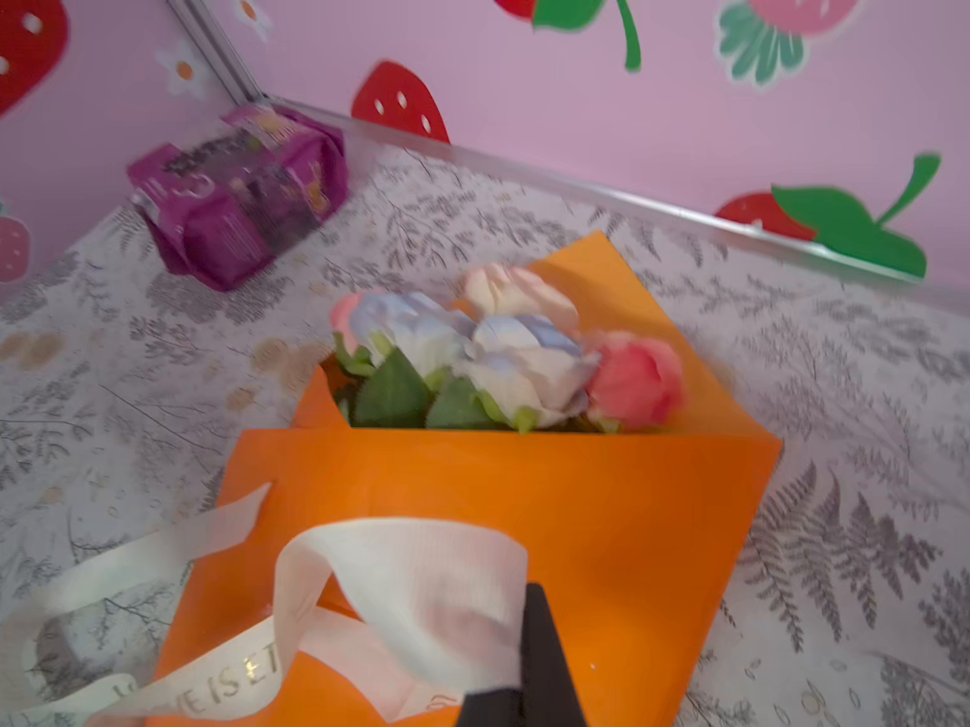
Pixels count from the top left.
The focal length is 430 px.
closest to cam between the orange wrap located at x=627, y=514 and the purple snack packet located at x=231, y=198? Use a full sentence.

Comparing how far the orange wrap located at x=627, y=514 and the purple snack packet located at x=231, y=198 are from the camera, the nearer is the orange wrap.

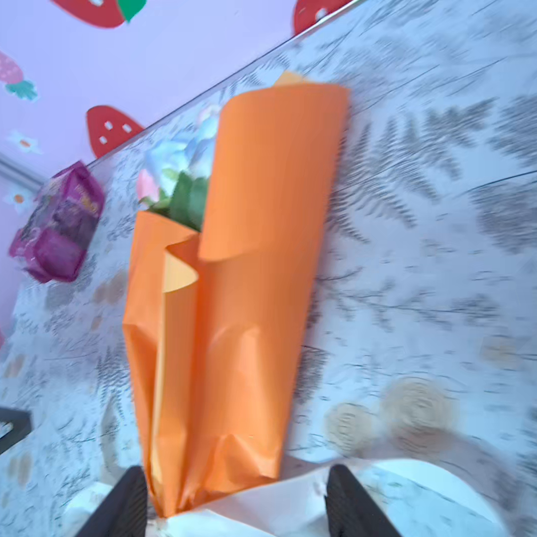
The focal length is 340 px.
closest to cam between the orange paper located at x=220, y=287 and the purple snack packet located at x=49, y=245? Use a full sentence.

Comparing how far the orange paper located at x=220, y=287 and the purple snack packet located at x=49, y=245 are from the camera, the nearer is the orange paper.

